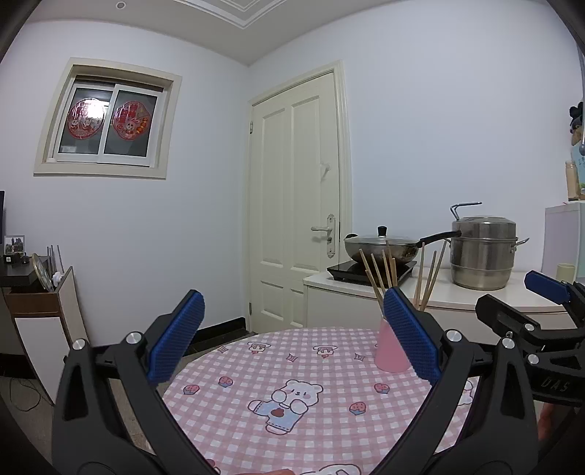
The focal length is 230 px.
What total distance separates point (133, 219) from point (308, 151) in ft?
4.08

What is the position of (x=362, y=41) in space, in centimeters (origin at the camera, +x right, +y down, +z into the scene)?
(45.4, -123.3, 109.9)

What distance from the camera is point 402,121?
101.1 cm

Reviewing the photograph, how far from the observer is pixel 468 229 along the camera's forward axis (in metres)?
0.59

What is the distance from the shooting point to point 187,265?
150.2 centimetres

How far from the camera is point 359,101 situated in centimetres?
116.5

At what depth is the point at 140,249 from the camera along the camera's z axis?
1.24m

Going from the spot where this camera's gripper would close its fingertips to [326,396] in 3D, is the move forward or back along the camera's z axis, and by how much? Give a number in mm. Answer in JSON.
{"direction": "forward", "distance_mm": 160}

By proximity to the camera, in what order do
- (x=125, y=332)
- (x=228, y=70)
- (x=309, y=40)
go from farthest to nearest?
1. (x=228, y=70)
2. (x=309, y=40)
3. (x=125, y=332)

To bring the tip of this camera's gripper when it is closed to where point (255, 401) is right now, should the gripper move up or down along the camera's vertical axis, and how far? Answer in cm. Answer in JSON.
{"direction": "down", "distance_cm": 24.6}

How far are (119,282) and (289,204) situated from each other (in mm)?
1288

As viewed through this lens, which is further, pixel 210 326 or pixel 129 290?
pixel 210 326

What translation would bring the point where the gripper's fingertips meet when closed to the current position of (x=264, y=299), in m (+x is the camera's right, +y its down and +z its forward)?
(-0.237, 0.548, 1.569)

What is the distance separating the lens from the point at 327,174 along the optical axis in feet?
4.34

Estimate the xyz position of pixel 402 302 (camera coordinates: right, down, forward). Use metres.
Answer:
(0.050, 0.036, 0.093)

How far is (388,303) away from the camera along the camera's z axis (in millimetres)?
106

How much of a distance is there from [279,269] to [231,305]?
0.59 metres

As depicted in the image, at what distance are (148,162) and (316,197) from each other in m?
1.21

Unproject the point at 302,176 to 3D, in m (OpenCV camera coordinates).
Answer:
(0.049, -0.315, 1.445)

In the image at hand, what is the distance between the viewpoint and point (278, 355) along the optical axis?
42.7cm

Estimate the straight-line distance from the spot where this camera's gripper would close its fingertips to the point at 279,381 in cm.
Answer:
32.0

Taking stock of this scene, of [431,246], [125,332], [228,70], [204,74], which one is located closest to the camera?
[431,246]

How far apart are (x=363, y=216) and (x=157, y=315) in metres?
1.51

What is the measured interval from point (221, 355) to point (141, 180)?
1336 millimetres

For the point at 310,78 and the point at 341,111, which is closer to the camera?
the point at 341,111

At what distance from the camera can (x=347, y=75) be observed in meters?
1.20

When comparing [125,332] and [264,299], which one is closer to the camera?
[125,332]
